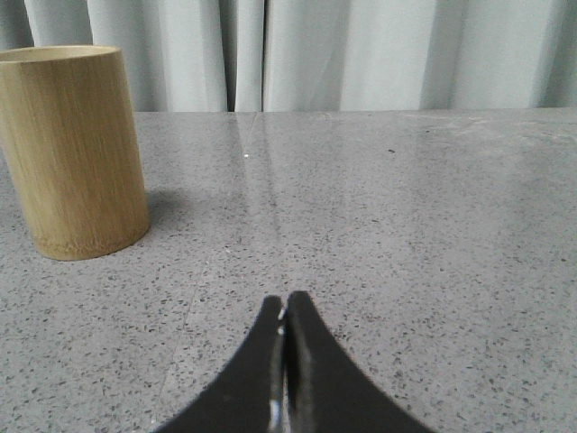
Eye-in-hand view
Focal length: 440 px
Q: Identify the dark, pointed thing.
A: Part of the gripper
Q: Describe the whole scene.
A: A tan, wood-like cylindrical container stands on a speckled grey surface. Pale vertical panels or curtains form the backdrop, and a dark pointed gripper part shows at the bottom edge.
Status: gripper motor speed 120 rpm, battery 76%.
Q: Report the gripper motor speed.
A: 120 rpm
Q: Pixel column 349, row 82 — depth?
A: ~69 cm
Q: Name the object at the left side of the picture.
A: It is a round, tan wooden container that looks like a bamboo cup or holder.
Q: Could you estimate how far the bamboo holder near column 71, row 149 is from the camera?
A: ~27 cm
